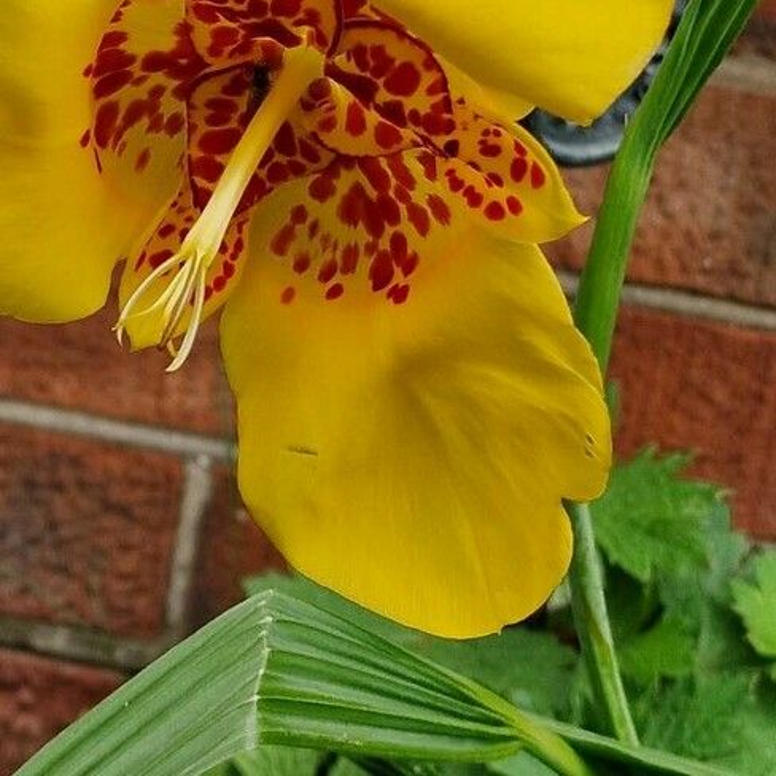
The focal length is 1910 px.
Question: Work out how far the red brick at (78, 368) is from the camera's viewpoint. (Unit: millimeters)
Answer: approximately 1010 mm

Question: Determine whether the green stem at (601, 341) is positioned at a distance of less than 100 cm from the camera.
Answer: yes

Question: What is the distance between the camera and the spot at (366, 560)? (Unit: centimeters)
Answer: approximately 57.2 cm

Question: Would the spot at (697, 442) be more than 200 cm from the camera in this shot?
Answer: no

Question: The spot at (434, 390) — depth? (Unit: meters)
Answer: approximately 0.570 m

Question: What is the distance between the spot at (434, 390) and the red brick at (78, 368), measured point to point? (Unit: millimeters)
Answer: approximately 467 mm

